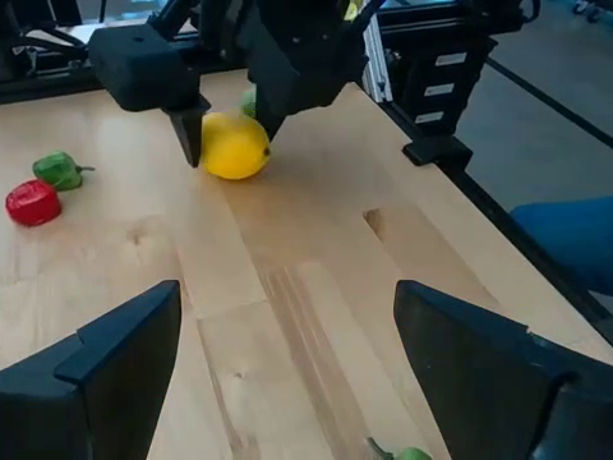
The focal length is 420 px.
<question>Is pulling the red pepper @ x=32, y=202 to the left in the photo a way to move it away from the yellow lemon @ x=236, y=139?</question>
<answer>Yes.</answer>
<question>Would sliding the red pepper @ x=32, y=202 a little leftward in the image bring it nearer to the yellow lemon @ x=236, y=139?</question>
<answer>No.</answer>
